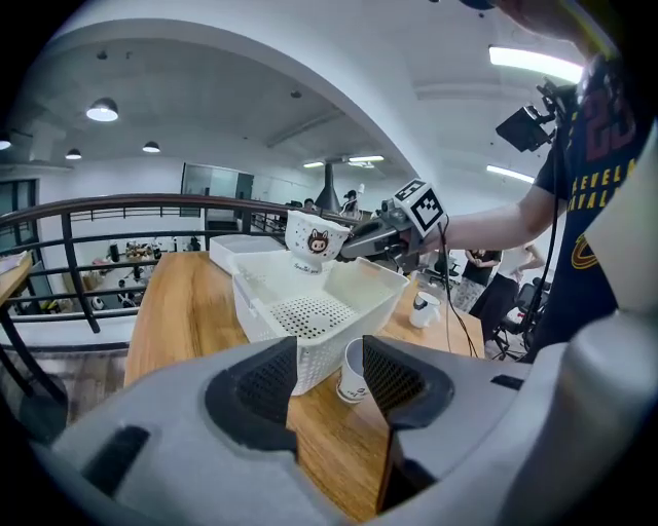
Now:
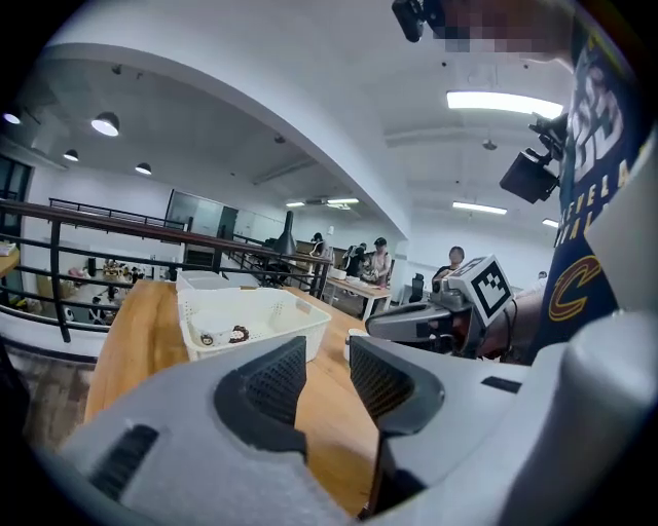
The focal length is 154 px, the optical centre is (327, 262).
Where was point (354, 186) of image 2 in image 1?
[384, 139]
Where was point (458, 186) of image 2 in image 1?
[492, 148]
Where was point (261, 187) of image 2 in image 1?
[276, 149]
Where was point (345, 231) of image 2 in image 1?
[372, 191]
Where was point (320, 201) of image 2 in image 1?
[341, 160]
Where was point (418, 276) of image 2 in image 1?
hidden
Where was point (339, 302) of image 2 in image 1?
hidden
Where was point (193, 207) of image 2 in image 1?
[207, 177]
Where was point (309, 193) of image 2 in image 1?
[329, 151]
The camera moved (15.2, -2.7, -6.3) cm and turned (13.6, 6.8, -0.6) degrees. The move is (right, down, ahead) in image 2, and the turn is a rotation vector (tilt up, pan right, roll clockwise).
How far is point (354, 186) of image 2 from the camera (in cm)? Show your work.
Match in image 1: (384, 139)
Lens distortion: too large to triangulate
Estimated depth ≈ 213.3 cm
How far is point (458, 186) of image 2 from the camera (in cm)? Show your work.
Match in image 1: (492, 148)
Lens distortion: too large to triangulate
Estimated depth ≈ 287.2 cm
